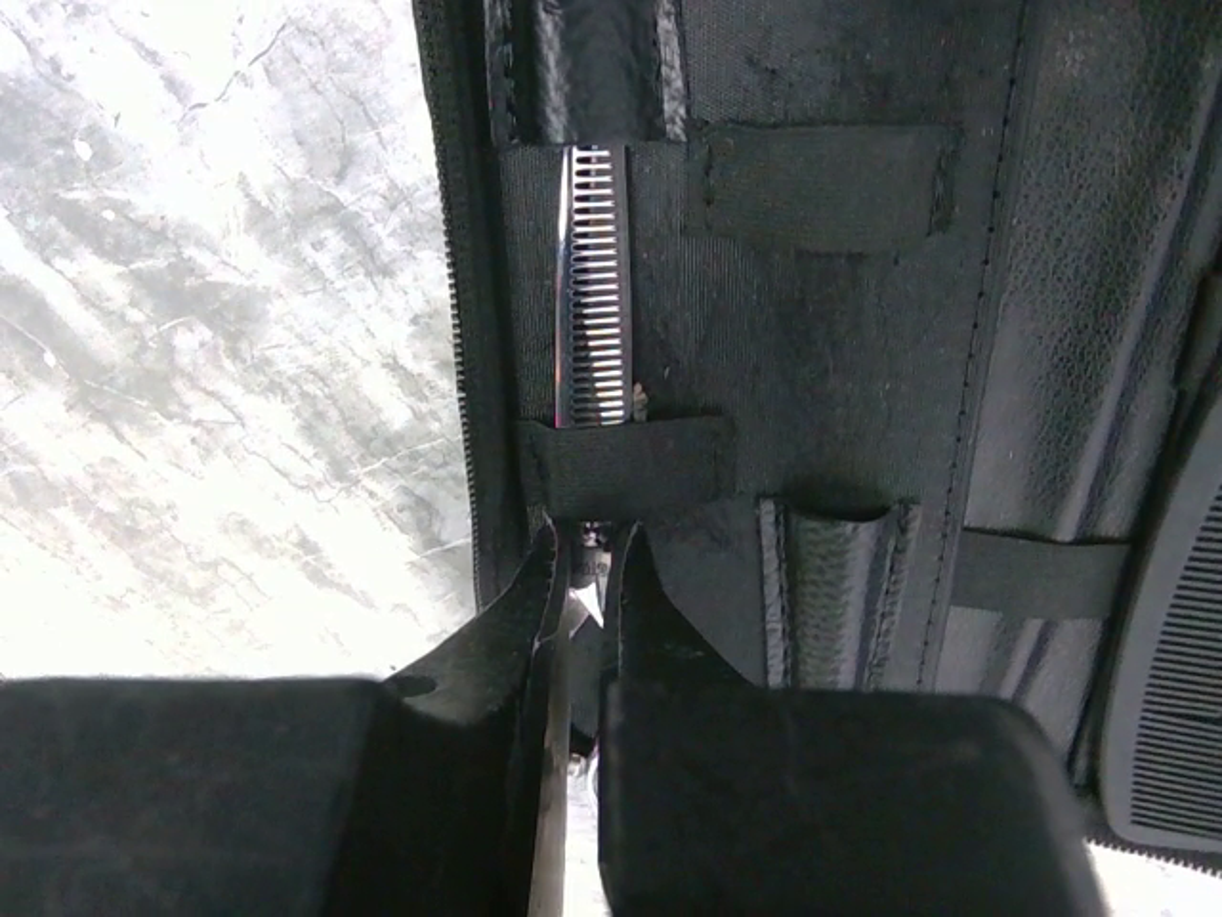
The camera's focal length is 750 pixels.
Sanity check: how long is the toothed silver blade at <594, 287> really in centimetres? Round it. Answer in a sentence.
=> The longest visible dimension of the toothed silver blade at <594, 287> is 5 centimeters.
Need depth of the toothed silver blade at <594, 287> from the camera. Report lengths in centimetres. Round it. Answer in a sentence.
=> The picture puts the toothed silver blade at <594, 287> at a depth of 13 centimeters.
